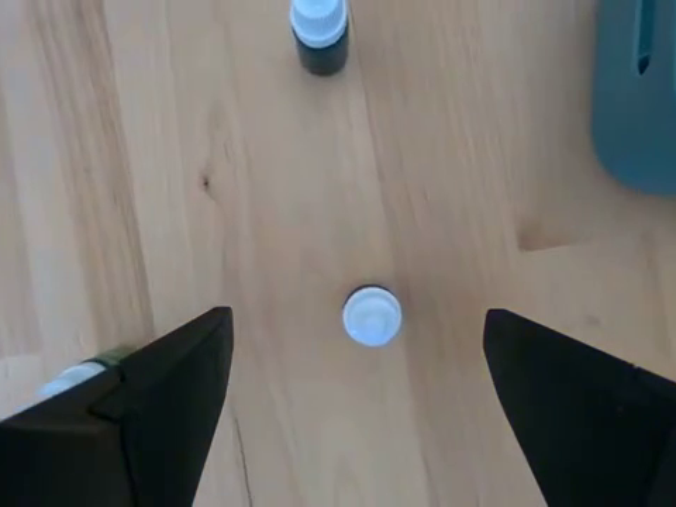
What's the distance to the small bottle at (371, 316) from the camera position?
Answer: Close to 13.1 centimeters.
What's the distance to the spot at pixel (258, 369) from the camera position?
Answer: Close to 17.2 centimeters.
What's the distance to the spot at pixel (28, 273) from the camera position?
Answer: Close to 17.5 centimeters.
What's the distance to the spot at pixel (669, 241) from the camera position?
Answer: Close to 16.9 centimeters.
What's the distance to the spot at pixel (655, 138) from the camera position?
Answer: Close to 12.5 centimeters.
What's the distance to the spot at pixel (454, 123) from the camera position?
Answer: Close to 17.1 centimeters.
